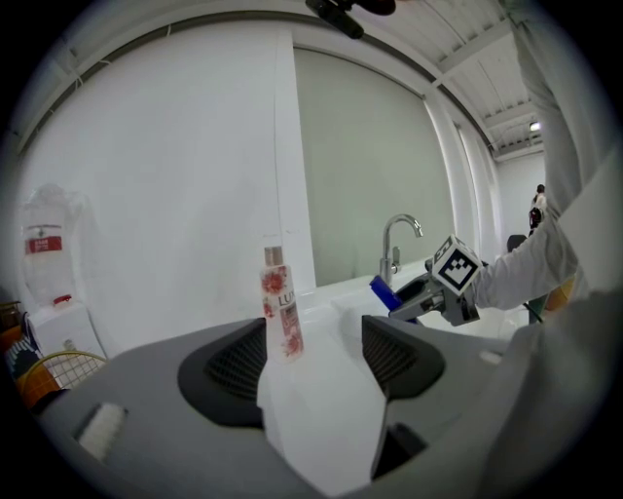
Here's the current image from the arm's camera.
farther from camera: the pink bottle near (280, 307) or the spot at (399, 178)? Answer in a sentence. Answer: Of the two, the pink bottle near (280, 307) and the spot at (399, 178), the farther is the spot at (399, 178).
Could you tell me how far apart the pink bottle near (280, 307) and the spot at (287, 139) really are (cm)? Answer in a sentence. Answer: The pink bottle near (280, 307) and the spot at (287, 139) sit about 51.6 centimetres from each other.
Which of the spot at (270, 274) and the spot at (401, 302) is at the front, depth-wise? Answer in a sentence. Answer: For the spot at (270, 274) versus the spot at (401, 302), closer to the camera is the spot at (270, 274).
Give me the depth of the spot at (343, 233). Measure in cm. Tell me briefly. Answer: The spot at (343, 233) sits 66.1 centimetres from the camera.
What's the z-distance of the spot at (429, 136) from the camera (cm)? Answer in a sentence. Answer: The distance from the camera to the spot at (429, 136) is 94.4 centimetres.
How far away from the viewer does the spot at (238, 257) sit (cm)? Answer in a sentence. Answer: Along the camera's viewing axis, the spot at (238, 257) is 40.3 centimetres out.
